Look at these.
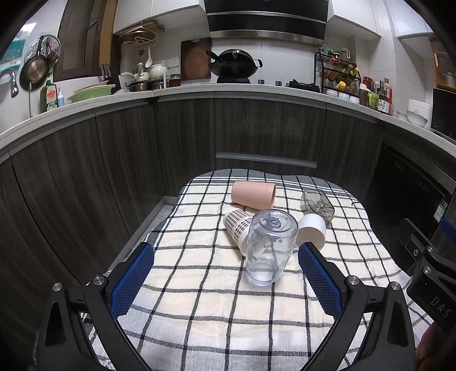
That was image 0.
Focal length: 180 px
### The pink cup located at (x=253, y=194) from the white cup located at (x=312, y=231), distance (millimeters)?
I get 173 millimeters.

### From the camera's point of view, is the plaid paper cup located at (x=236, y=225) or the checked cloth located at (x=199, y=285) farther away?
The more distant is the plaid paper cup.

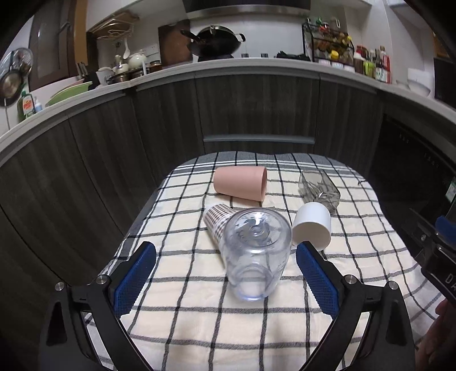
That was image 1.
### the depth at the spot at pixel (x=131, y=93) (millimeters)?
It's roughly 753 millimeters from the lens.

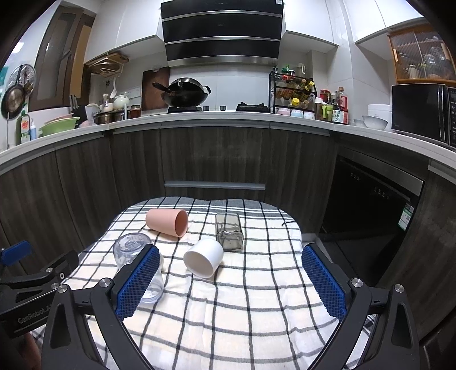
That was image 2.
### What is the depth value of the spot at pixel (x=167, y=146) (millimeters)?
About 910 millimeters.

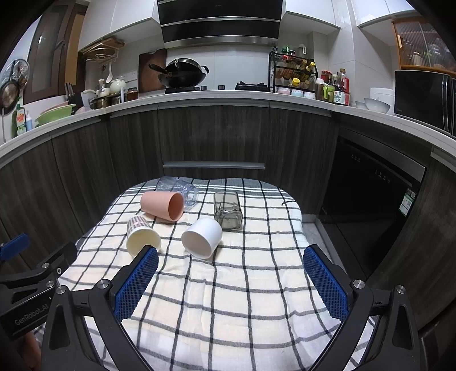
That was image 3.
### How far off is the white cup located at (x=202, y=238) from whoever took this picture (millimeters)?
308 millimeters, roughly.

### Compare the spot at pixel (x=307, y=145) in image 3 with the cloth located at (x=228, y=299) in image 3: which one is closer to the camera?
Should be the cloth located at (x=228, y=299) in image 3.

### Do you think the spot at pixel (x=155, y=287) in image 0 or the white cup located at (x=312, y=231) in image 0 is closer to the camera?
It looks like the spot at pixel (x=155, y=287) in image 0 is nearer.

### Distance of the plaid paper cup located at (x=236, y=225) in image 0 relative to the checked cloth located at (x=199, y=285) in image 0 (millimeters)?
Around 130 millimeters.

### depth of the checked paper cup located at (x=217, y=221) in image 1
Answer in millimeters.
It's roughly 261 millimeters from the lens.

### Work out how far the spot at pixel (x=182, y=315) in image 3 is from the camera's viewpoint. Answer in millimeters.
Estimated at 224 millimeters.

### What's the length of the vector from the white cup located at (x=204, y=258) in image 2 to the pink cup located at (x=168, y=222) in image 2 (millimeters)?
My estimate is 164 millimeters.

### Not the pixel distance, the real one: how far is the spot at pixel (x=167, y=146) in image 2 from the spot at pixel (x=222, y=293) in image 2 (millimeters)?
Approximately 838 millimeters.

